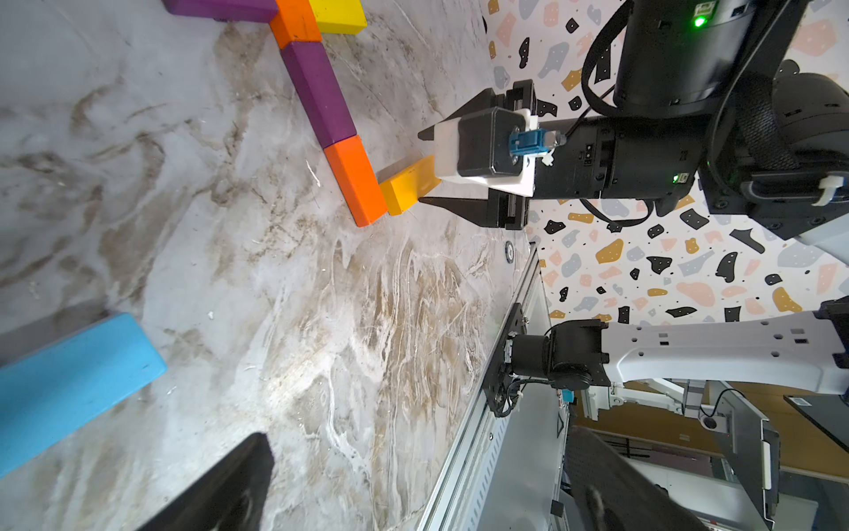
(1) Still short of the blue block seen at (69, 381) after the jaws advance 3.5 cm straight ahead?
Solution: No
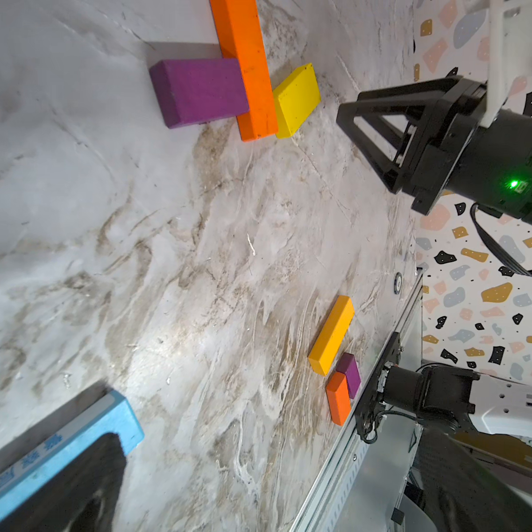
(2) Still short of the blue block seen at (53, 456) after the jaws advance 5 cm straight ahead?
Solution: No
